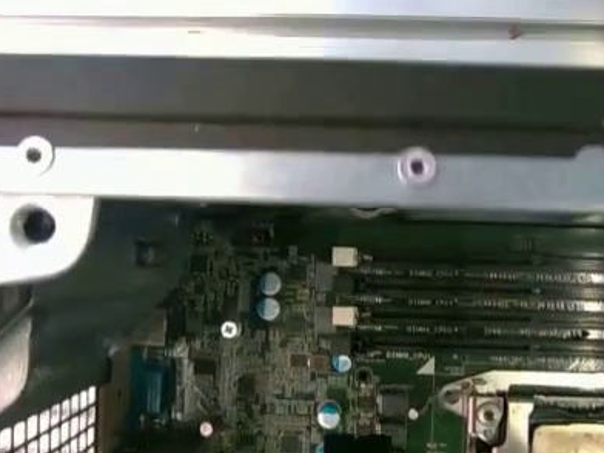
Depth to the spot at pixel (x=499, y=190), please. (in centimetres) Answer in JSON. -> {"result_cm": 7.8}
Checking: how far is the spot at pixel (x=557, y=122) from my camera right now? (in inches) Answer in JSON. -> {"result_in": 3.0}
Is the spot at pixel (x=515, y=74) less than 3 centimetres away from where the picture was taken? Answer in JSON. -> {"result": false}
